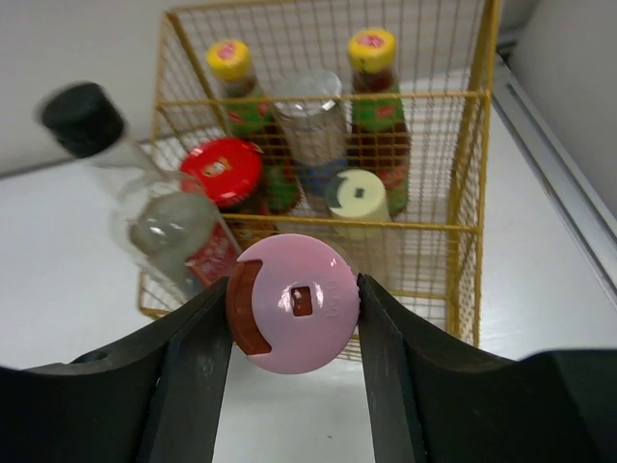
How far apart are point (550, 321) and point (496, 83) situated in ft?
1.214

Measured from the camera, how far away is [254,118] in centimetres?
30.5

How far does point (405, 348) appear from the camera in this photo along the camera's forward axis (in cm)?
8.0

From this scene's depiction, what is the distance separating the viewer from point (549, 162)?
465mm

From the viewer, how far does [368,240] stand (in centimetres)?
29.6

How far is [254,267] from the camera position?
0.428 ft

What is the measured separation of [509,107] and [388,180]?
1.016 feet

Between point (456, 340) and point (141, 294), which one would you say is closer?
point (456, 340)

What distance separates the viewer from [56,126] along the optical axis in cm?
16.1

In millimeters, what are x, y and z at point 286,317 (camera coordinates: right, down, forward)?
(-8, 28, 129)

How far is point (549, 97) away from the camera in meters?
0.507

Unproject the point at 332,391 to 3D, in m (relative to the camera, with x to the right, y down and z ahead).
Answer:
(0.020, 0.147, 0.357)

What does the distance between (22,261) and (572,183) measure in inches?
27.97

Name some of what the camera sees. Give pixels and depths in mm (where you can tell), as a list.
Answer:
- raised rail (549,155): 471 mm
- silver-lidded jar (310,107): 289 mm
- gold wire basket (474,145)
- pale yellow-capped shaker (356,196): 291 mm
- tall clear black-capped bottle (82,118)
- pink-capped shaker (307,302): 130 mm

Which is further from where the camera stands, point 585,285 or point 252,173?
point 585,285

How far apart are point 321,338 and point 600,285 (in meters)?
0.372

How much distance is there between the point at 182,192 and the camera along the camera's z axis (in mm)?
223

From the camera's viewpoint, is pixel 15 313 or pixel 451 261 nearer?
pixel 451 261
